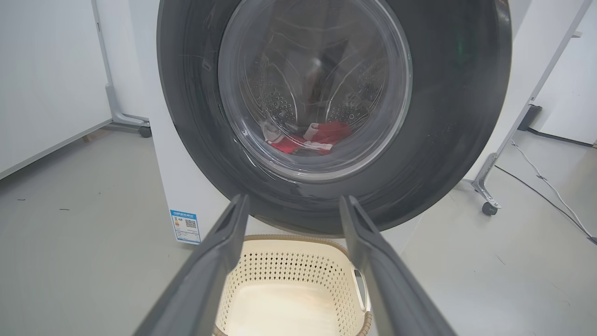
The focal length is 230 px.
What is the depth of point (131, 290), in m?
0.50
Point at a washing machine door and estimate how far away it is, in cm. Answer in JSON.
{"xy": [442, 116], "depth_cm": 33.0}
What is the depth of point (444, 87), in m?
0.32
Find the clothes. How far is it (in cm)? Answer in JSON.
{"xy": [322, 135], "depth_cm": 47.6}
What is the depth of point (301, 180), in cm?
43.7
